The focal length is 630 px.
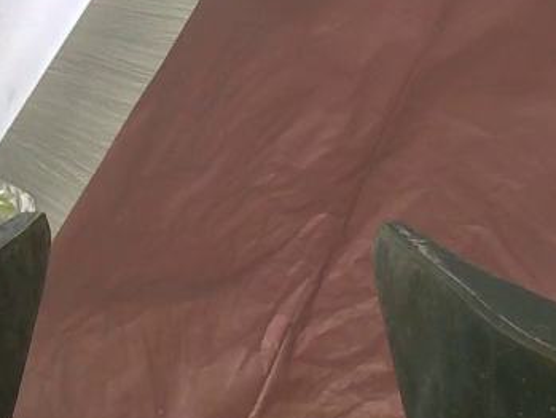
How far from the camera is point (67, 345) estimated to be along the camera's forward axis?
0.508 meters

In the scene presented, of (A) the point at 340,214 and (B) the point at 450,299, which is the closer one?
(B) the point at 450,299

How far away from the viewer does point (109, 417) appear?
463 mm

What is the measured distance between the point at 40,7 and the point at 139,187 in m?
0.347

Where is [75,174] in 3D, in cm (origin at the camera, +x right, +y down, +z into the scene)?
(-19.9, -3.4, 59.9)

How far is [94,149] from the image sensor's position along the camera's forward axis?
601 millimetres

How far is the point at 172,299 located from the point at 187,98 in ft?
0.624

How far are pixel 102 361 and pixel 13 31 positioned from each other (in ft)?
1.481

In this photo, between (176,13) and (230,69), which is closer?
(230,69)

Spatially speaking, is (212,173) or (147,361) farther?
(212,173)

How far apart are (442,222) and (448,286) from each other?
1.006ft

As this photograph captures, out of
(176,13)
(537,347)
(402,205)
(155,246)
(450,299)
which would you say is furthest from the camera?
(176,13)

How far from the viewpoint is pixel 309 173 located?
46.5 cm

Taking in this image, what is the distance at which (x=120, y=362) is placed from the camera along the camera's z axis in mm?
477

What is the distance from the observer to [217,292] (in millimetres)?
462

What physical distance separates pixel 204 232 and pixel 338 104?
0.143m

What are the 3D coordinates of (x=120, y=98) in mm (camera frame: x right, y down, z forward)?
(-160, -112, 614)

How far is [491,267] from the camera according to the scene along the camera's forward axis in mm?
380

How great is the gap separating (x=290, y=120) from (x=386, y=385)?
0.213 meters

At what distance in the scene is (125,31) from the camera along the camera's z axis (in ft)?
2.172

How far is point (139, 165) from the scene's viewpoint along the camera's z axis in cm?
55.9

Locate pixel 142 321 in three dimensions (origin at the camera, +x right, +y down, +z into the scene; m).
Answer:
(-0.105, 0.086, 0.483)

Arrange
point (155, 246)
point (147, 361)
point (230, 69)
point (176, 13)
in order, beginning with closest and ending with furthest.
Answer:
1. point (147, 361)
2. point (155, 246)
3. point (230, 69)
4. point (176, 13)
